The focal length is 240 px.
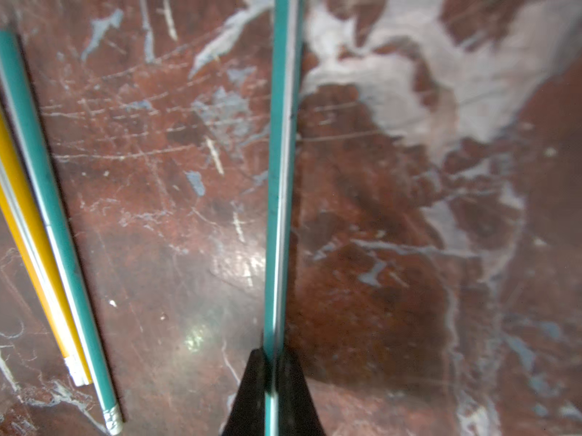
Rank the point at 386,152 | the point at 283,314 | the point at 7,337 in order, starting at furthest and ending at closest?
the point at 7,337 → the point at 283,314 → the point at 386,152

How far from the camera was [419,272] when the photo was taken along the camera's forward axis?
0.076 m

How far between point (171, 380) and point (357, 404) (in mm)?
88

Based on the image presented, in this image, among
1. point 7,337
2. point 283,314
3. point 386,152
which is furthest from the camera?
point 7,337

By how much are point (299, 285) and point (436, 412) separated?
0.063 meters

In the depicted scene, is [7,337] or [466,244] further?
[7,337]

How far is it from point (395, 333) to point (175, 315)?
0.087 metres

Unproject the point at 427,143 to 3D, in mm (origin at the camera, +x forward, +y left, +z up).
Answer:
(66, -34, 18)

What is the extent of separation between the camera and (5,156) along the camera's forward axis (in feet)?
0.300

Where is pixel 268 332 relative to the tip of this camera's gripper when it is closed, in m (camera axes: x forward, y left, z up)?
(-0.005, 0.001, 0.012)

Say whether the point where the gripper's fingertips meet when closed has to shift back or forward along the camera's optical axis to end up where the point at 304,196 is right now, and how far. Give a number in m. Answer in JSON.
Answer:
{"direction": "back", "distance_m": 0.018}

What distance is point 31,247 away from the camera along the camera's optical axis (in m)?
0.101

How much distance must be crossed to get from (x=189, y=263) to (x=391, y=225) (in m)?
0.073

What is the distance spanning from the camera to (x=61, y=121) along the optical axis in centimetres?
8.7

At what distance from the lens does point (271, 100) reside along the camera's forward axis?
6.9 centimetres

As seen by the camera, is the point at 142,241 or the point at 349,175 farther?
the point at 142,241

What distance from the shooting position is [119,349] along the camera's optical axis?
0.395ft

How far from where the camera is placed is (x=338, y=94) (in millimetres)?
66

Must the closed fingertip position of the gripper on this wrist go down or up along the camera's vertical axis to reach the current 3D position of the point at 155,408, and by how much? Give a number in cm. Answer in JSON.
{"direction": "down", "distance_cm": 4.7}

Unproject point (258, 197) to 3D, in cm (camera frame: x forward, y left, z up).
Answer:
(7.9, 1.1, 0.6)

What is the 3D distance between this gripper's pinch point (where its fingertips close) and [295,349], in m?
0.010

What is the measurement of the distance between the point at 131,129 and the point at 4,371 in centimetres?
21.6

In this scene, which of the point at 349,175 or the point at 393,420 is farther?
the point at 393,420

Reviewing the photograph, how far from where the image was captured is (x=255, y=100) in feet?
0.232

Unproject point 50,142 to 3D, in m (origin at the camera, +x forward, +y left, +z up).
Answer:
(0.091, 0.097, 0.028)

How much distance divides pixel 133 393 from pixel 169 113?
0.464ft

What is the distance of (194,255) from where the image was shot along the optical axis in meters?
0.092
